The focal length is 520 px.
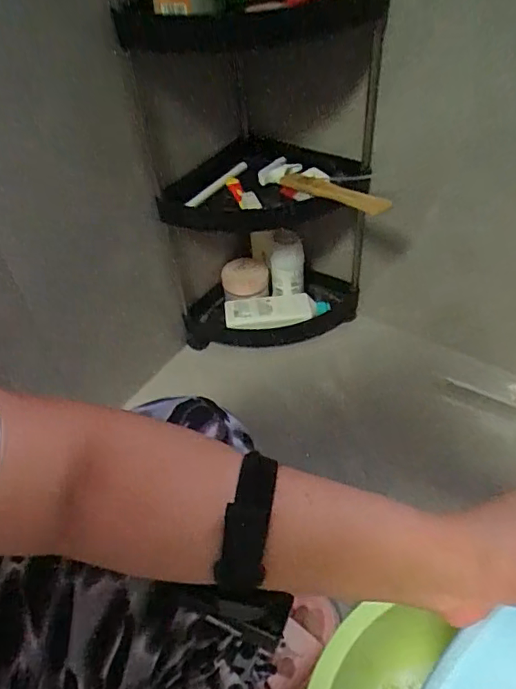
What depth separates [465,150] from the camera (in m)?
0.77

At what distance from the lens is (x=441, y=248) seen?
0.92 meters

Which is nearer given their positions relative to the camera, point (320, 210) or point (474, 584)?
point (474, 584)

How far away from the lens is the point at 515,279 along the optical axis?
2.891ft

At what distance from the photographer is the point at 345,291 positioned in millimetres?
1019

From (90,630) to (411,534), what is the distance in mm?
213

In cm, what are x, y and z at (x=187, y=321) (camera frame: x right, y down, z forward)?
(-13.8, -4.5, 101.9)

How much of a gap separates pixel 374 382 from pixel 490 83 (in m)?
0.56

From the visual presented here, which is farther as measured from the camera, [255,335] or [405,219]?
[255,335]

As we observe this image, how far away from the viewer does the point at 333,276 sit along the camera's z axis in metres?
1.00

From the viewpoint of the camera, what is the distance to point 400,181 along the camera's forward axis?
0.84 m

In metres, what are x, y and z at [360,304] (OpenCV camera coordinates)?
(0.203, -0.079, 1.033)

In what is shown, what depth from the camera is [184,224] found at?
0.85 m

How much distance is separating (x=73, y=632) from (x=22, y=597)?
0.04 metres

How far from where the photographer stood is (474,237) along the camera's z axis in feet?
2.88

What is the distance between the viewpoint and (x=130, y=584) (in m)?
0.34

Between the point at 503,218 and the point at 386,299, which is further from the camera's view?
the point at 386,299

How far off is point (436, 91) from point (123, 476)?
2.113 ft

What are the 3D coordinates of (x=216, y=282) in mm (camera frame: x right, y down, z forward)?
(-83, -126, 1055)

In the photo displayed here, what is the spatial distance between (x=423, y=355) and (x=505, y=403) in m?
0.17

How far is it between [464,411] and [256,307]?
0.43 metres

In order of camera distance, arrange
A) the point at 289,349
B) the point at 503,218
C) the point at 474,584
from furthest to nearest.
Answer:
the point at 289,349 → the point at 503,218 → the point at 474,584

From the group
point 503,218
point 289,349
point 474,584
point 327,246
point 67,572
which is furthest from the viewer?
point 289,349
